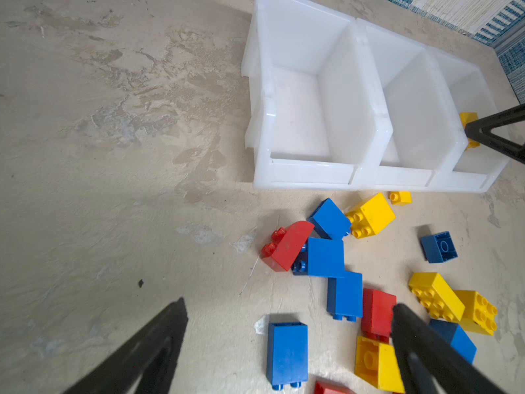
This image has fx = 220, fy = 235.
### Look at the blue brick at [288, 341]: is the small yellow brick at [371, 215] to its left or its right in the photo?
right

### To be placed on the small yellow brick at [371, 215], does the blue brick at [288, 341] have to go down or up in the frame?
up

